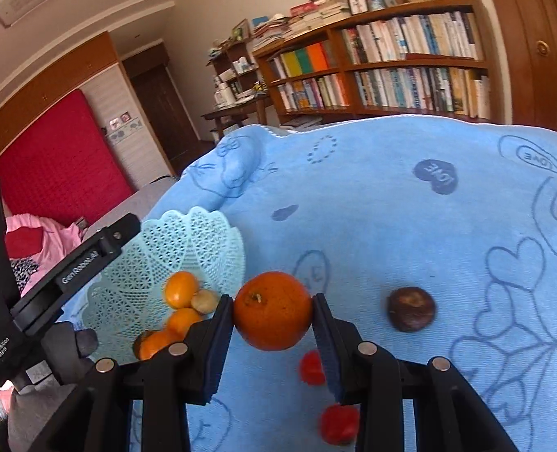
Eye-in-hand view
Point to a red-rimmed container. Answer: Red-rimmed container not found.
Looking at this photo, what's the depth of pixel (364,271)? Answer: About 0.22 m.
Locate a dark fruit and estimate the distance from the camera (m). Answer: (411,308), 0.16 m
